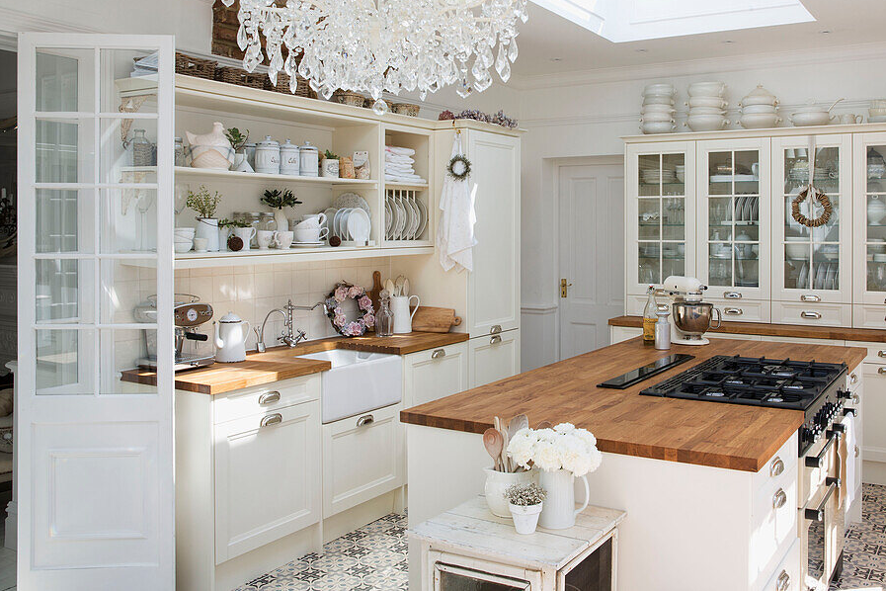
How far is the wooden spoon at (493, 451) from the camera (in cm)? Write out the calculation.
Opposite edges: (493, 428), (493, 469)
Real span across the line of sight ~ 11.4 cm
Span in the image = 469 - 428 = 41 px
Focal length ~ 800 px
Depth = focal length * real span / span in the image = 800 * 11.4 / 41 = 222.4 cm
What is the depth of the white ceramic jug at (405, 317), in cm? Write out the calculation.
Opposite edges: (404, 295), (404, 334)
Real span across the line of sight ~ 23.6 cm
Span in the image = 334 - 295 = 39 px
Depth = focal length * real span / span in the image = 800 * 23.6 / 39 = 484.1 cm
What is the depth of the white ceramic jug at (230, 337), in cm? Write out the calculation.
Opposite edges: (231, 311), (231, 362)
Real span across the line of sight ~ 23.7 cm
Span in the image = 362 - 311 = 51 px
Depth = focal length * real span / span in the image = 800 * 23.7 / 51 = 371.8 cm
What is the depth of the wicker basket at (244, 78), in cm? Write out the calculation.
Opposite edges: (216, 72), (265, 81)
Real span across the line of sight ~ 22.9 cm
Span in the image = sqrt((265 - 216)**2 + (81 - 72)**2) = 50 px
Depth = focal length * real span / span in the image = 800 * 22.9 / 50 = 366.4 cm
